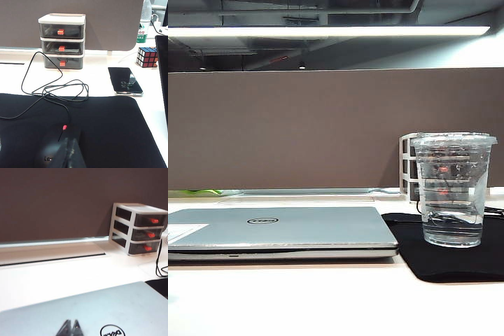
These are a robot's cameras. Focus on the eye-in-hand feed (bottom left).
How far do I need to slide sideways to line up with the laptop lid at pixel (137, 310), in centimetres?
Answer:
It comes to 9.9 centimetres to the right.
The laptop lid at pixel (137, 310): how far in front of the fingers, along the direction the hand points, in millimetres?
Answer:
182 millimetres ahead.
